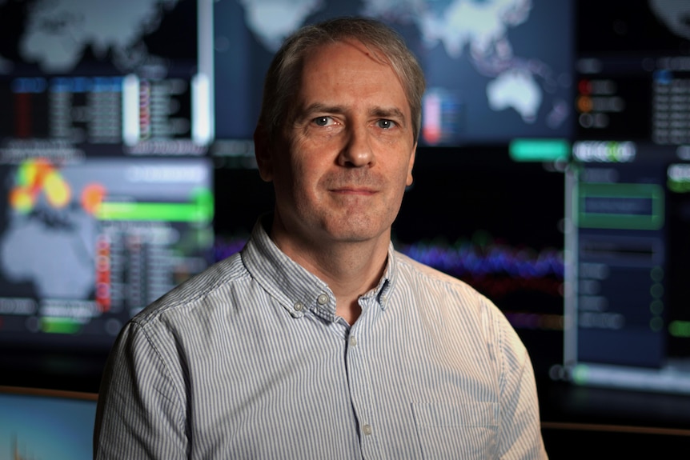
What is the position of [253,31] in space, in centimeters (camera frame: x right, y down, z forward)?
(-28, -61, 251)

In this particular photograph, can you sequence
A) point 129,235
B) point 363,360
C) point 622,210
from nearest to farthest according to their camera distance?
point 363,360 < point 622,210 < point 129,235

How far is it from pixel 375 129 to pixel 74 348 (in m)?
1.88

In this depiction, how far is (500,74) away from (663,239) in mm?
645

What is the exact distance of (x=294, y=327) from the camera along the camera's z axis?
1.19 metres

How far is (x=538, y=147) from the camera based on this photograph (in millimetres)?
2307

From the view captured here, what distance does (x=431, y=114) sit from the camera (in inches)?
93.6

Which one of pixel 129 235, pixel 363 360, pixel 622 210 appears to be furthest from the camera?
pixel 129 235

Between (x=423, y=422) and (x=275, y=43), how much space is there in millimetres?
1579

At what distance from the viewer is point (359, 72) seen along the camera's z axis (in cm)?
118

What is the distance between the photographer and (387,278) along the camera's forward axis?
1.26 meters

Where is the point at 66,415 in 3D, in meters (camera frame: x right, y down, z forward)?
(-0.79, 0.52, 2.30)

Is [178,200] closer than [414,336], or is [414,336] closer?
[414,336]

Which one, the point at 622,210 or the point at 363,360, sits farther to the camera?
the point at 622,210

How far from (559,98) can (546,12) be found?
246mm

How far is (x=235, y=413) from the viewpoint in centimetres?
112

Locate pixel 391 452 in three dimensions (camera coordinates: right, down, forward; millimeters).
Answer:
(66, 320, 1169)

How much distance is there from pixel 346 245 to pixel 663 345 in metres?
1.40

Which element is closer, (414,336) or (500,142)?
(414,336)

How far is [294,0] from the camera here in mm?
2480

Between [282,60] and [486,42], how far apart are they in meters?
1.26

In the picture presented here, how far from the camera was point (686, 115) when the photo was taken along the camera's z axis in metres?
2.19

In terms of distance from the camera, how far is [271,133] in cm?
126
